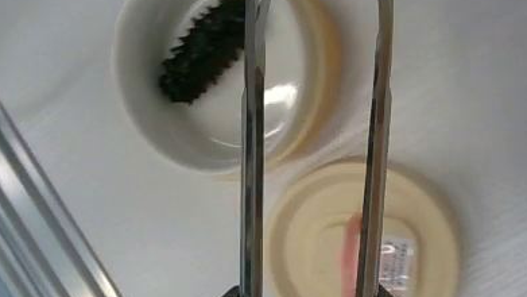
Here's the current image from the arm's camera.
- If someone pokes the right side of the black ridged food @ (200, 46) from the camera's perspective, does it slide closer or farther with respect to the pink motif @ (351, 263)?
A) farther B) closer
- A
- To bring the black ridged food @ (200, 46) horizontally closer to the pink motif @ (351, 263), is moving it leftward in the image the wrong way?
A) no B) yes
- B
- If the orange-walled round lunch box bowl @ (152, 97) were slid sideways to the nearer side edge of the photo, which edge would it reach, left or right?
A) right B) left
- B
